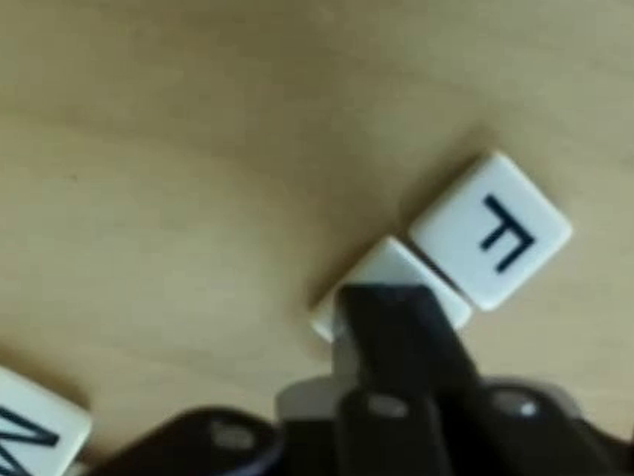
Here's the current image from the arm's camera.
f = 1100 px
Check whether the camera can see a white tile. Reply YES or NO.
Answer: YES
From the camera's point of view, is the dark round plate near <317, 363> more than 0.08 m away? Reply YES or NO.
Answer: Not in the image
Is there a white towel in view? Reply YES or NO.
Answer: NO
